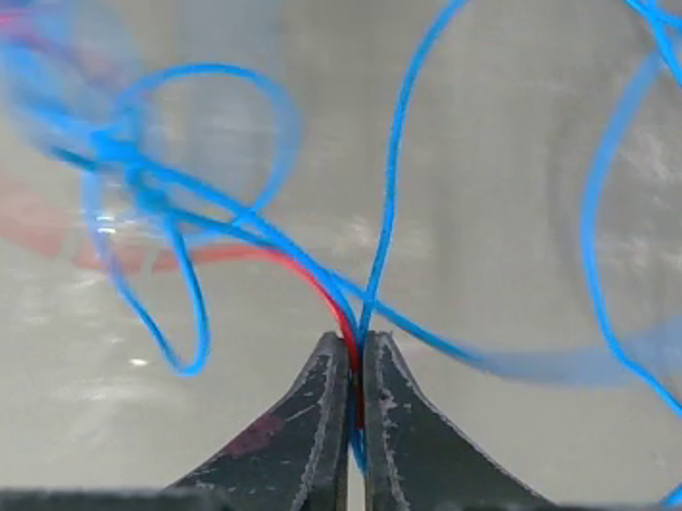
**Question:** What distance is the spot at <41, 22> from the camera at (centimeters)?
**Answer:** 22.7 cm.

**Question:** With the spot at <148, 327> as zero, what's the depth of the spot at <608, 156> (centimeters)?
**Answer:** -4.5 cm.

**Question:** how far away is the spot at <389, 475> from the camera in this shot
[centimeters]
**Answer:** 8.1 cm.

